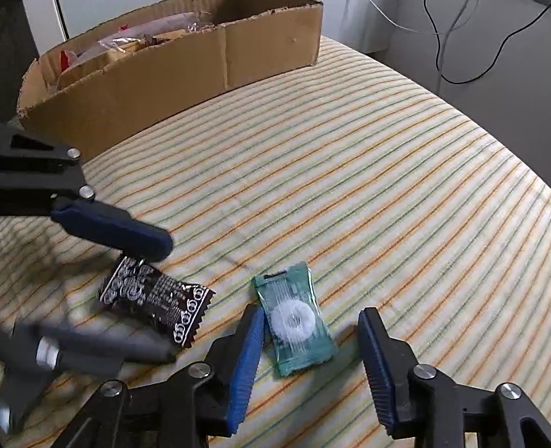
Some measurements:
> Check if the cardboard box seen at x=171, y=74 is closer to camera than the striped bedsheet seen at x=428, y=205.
no
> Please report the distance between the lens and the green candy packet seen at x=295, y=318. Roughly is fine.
12 centimeters
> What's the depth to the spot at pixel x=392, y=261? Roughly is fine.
14 centimeters
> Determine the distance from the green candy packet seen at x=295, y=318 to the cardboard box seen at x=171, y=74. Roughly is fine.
17 centimeters
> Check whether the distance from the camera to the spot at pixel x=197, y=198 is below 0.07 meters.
no
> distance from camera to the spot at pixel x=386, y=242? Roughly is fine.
14 centimeters
